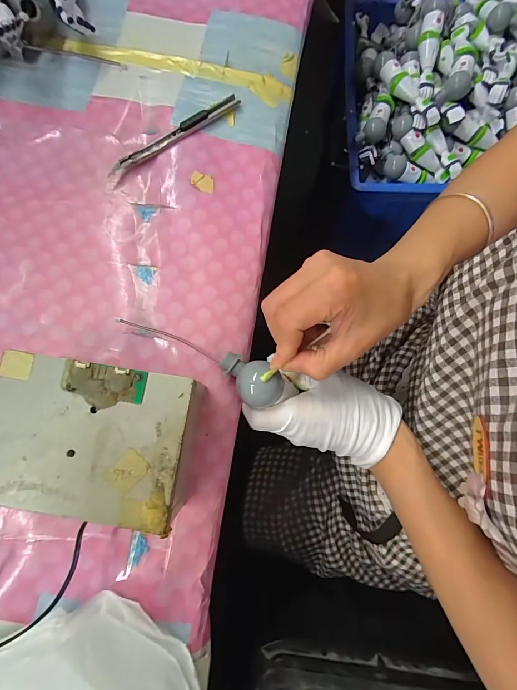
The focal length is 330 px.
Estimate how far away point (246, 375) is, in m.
0.249
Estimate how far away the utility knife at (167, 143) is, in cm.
29.8
